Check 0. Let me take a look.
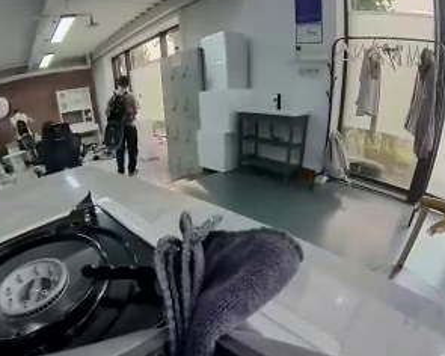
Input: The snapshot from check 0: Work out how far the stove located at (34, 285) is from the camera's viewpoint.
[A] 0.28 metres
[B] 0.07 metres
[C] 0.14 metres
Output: C
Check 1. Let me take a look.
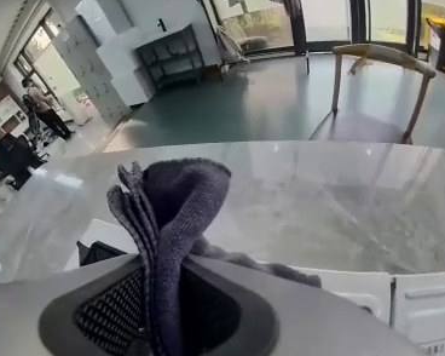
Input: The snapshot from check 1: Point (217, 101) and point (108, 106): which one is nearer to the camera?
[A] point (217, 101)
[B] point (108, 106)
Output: A
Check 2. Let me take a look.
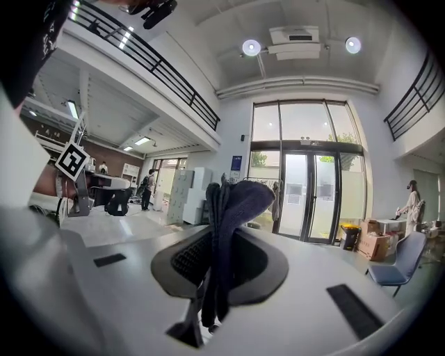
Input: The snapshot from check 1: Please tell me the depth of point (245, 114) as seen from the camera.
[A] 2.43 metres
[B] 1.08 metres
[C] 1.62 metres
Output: C
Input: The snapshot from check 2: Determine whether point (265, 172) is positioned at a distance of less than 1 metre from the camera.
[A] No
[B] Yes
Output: A
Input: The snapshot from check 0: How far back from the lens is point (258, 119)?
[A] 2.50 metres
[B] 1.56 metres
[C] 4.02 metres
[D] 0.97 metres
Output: A
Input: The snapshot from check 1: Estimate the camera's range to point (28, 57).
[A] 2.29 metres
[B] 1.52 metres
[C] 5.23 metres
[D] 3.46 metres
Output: A
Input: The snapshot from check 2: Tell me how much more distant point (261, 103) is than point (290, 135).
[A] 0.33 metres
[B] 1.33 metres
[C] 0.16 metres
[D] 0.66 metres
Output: D
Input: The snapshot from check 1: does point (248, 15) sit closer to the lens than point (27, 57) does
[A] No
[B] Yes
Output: B
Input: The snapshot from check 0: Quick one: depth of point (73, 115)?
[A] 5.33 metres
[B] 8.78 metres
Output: A
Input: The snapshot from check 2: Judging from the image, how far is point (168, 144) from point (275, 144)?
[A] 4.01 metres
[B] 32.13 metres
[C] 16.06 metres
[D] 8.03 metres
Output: A
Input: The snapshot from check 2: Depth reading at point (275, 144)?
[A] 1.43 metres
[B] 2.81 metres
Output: B
